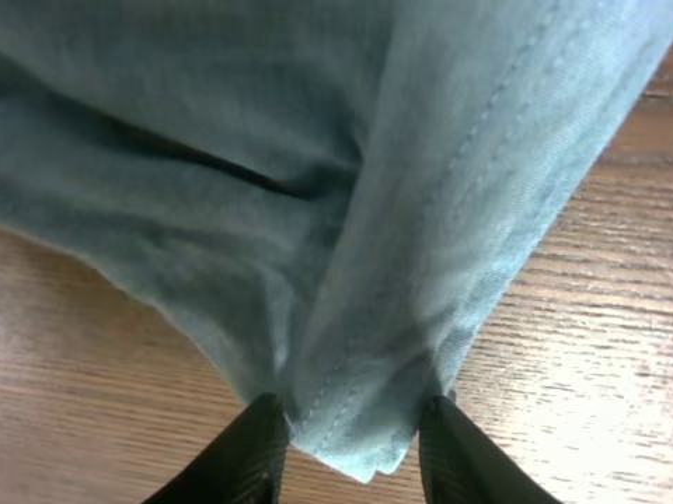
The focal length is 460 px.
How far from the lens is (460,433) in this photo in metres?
0.073

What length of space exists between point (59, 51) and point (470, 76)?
7.8 centimetres

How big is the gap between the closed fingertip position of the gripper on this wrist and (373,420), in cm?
0.7

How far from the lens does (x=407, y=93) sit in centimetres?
7.8

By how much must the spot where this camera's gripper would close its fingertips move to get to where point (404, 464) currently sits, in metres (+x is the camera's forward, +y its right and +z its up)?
(0.019, 0.014, -0.019)

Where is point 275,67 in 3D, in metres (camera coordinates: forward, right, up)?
(0.084, -0.011, 0.034)

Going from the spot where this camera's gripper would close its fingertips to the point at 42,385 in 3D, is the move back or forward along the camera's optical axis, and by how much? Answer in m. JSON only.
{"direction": "forward", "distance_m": 0.030}

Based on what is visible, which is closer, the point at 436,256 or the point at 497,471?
the point at 497,471

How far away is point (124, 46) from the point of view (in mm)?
87

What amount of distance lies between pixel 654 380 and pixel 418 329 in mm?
54

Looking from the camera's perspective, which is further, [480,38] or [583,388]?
[583,388]

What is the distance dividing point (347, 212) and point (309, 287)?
1.9cm

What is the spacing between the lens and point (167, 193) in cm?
9.4

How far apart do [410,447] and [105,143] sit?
0.321 ft

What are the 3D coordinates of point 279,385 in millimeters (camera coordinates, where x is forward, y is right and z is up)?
(103, -13, -30)

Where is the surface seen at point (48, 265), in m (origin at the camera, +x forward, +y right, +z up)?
(0.111, -0.069, -0.003)

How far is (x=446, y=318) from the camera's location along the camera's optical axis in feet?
0.300

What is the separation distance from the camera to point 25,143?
0.095m

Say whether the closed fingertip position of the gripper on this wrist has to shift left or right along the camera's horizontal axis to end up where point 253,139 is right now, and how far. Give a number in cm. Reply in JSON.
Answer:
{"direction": "left", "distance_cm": 1.9}

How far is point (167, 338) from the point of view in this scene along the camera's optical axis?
11.3 centimetres

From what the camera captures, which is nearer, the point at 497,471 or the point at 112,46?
the point at 497,471

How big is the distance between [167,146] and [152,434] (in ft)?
0.260

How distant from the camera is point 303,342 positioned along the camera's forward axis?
9.8cm

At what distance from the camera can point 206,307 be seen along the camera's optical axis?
10.3 centimetres

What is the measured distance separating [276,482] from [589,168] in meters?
0.088
